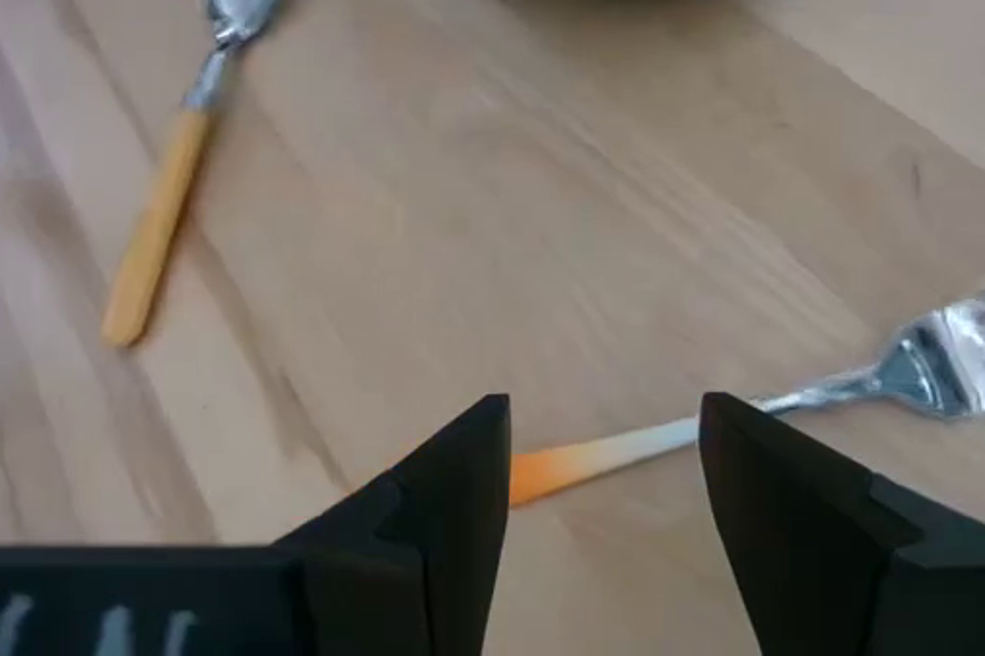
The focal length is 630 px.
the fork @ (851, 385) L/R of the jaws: right
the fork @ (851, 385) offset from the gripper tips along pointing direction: 1.7in
